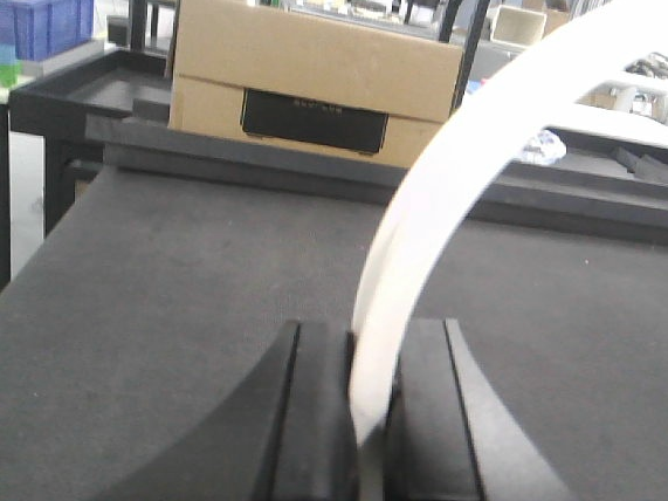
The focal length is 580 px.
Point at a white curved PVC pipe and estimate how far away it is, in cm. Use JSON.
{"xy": [481, 138], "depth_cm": 9.1}
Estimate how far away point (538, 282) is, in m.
0.879
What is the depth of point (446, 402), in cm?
8.5
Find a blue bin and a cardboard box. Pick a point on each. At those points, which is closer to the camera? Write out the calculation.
Blue bin: at (47, 8), depth ≈ 145.4 cm
Cardboard box: at (281, 79), depth ≈ 94.1 cm
Compare the depths: 94.1 < 145.4
Closer to the camera: cardboard box
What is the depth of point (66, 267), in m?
0.675
